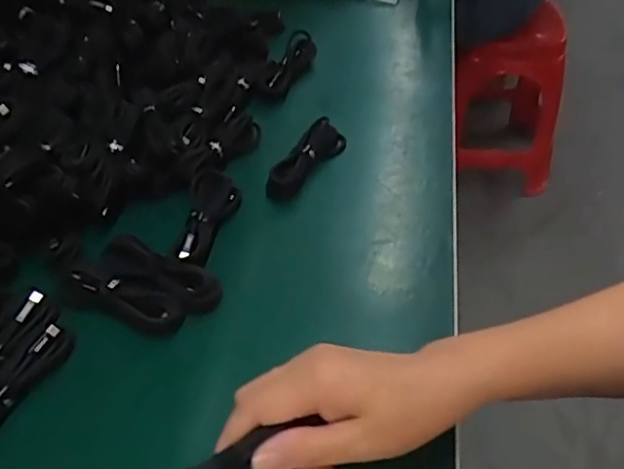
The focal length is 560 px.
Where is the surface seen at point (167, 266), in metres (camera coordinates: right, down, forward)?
(-0.118, 0.026, 0.456)

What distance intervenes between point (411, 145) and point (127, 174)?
281mm

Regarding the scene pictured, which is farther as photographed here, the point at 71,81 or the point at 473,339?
the point at 71,81

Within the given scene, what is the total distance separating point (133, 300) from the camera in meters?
0.439

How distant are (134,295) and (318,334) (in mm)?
254

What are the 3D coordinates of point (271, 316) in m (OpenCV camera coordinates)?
(-0.046, 0.093, 0.635)

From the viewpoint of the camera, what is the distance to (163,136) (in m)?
0.527

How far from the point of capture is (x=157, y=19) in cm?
62.8

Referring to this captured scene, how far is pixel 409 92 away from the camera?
2.102 feet

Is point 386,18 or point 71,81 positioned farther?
point 386,18

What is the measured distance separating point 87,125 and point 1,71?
0.109 metres

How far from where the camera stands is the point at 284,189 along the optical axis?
1.724ft

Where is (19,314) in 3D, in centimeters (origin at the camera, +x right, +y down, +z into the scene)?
(-22.4, 6.1, 42.9)

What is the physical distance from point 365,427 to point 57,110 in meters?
0.410

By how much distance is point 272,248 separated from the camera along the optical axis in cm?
58.5

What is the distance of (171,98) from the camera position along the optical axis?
573mm

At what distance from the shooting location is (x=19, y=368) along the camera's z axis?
15.69 inches

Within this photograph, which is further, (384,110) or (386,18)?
(386,18)

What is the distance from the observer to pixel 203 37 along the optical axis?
0.640m

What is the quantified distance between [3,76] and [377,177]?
37.0cm

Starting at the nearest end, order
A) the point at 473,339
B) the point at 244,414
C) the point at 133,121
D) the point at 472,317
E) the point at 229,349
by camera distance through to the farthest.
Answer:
the point at 244,414, the point at 473,339, the point at 133,121, the point at 229,349, the point at 472,317

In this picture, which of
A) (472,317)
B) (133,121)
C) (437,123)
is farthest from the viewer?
(472,317)
